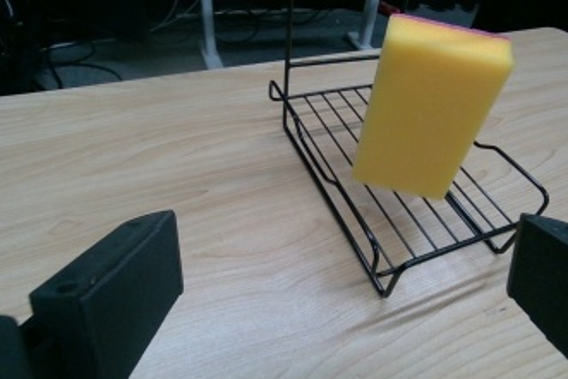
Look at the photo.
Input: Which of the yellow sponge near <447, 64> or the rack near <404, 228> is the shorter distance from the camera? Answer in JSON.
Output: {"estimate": "yellow sponge"}
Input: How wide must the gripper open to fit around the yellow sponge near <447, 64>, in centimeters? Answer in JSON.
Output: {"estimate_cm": 6.7}
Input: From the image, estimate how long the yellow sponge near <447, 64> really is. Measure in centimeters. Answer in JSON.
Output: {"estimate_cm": 10.9}
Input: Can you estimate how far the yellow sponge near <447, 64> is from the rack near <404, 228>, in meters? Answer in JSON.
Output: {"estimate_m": 0.138}
